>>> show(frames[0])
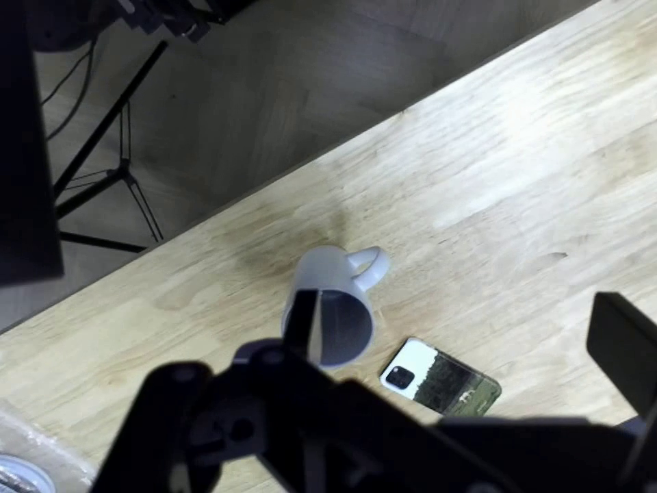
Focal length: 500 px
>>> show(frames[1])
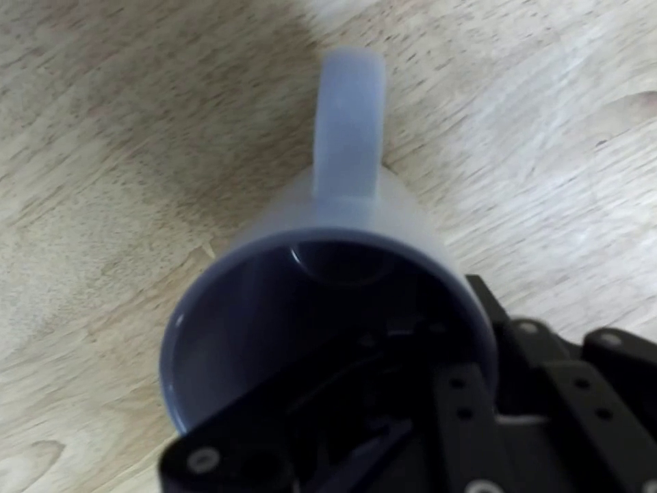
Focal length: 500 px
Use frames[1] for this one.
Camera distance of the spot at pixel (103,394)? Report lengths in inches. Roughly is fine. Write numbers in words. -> Twelve inches.
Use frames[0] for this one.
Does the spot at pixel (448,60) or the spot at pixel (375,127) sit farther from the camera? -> The spot at pixel (448,60).
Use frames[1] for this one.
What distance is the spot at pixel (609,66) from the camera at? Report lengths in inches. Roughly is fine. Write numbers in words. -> Eight inches.
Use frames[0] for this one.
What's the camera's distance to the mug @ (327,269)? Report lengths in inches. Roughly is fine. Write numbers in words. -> Nineteen inches.
